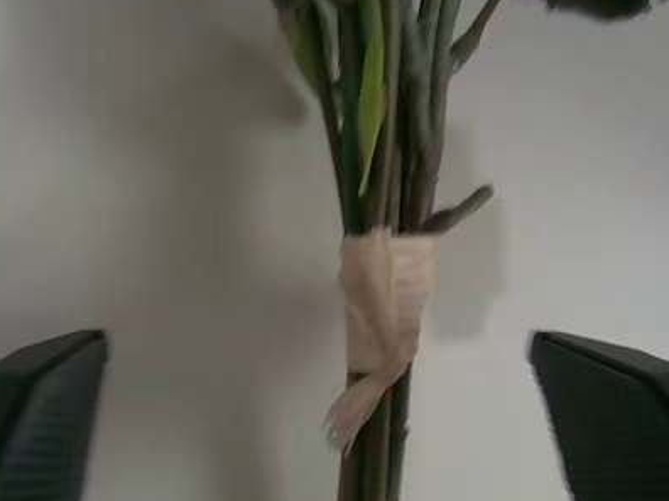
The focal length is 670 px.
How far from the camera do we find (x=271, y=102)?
12.3 centimetres

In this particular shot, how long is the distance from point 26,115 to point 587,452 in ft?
0.337

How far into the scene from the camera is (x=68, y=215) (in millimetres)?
113

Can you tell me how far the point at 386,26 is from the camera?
0.338 feet

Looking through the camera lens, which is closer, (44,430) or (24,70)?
(44,430)

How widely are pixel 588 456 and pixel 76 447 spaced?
6.7 centimetres

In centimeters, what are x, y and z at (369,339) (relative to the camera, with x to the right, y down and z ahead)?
(0.5, 1.3, 9.9)

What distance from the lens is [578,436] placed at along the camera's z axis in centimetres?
9.2

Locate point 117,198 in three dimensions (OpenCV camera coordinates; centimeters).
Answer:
(-3.8, -0.9, 11.5)

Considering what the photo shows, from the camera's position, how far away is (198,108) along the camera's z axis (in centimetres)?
12.0

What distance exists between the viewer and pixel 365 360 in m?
0.099

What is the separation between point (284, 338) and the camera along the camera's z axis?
4.69 inches

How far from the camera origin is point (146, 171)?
11.7cm

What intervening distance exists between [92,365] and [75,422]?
0.036ft

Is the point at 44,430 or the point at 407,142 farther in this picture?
the point at 407,142

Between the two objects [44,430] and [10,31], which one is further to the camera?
[10,31]
